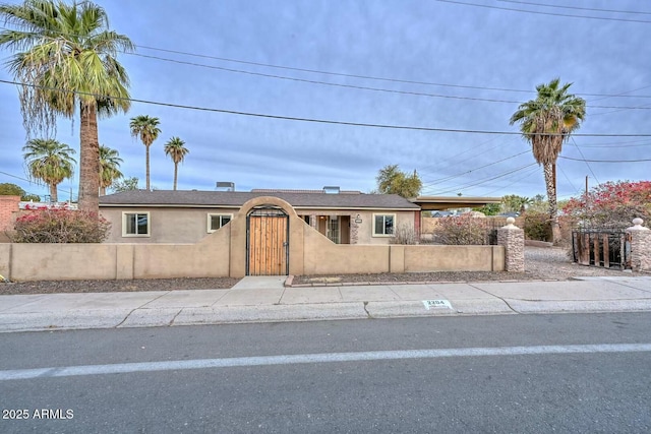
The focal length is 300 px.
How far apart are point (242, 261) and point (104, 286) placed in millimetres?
3549

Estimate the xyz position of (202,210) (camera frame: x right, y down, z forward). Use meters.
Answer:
(-6.71, -0.33, 16.69)

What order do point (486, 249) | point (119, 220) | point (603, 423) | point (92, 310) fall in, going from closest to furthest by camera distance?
point (603, 423) < point (92, 310) < point (486, 249) < point (119, 220)

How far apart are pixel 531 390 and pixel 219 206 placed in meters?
15.8

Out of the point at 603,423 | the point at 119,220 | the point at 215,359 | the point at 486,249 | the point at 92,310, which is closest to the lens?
the point at 603,423

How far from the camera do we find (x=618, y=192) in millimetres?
12211

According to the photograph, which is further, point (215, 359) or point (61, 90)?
point (61, 90)

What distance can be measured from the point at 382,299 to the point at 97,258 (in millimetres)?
8091

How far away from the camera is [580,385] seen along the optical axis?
10.3ft

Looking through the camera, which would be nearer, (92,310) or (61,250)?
(92,310)

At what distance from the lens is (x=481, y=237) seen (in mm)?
10469

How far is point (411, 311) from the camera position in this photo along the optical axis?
235 inches

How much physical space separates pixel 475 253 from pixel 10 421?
10462 millimetres

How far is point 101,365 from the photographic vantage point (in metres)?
3.72

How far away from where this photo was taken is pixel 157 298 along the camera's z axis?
6.71 meters

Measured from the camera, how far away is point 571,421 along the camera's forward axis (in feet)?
8.39

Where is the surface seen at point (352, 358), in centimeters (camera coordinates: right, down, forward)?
(34, 180, 389)

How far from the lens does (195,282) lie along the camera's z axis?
337 inches

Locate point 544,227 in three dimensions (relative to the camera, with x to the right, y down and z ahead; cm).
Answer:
(1521, 71, 2114)

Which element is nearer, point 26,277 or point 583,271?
point 26,277

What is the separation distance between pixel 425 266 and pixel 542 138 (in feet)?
50.4

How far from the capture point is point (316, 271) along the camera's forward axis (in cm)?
949

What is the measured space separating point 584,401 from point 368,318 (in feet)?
10.7
